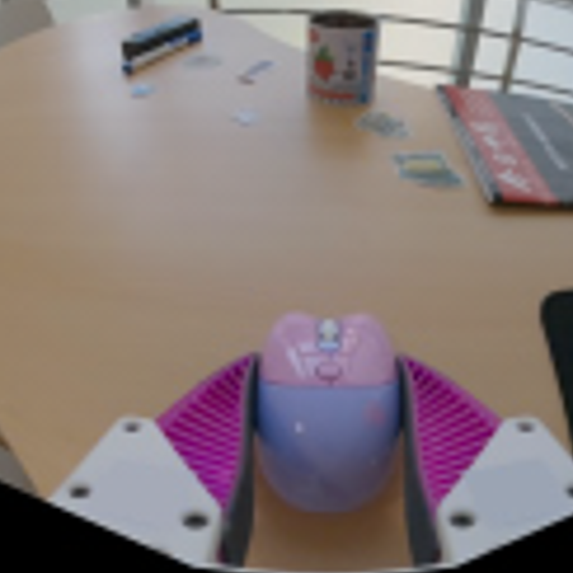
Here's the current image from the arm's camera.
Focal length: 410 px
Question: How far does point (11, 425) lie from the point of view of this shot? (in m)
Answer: About 0.184 metres from the camera.

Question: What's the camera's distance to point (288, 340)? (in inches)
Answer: Close to 5.6 inches.

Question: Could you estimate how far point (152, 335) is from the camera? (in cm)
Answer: About 22.5 centimetres from the camera.

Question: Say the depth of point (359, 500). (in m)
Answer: Roughly 0.134 metres from the viewpoint.

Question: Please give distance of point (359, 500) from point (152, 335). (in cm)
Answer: Straight line: 14.4 centimetres.

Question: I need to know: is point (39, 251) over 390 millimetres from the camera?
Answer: no

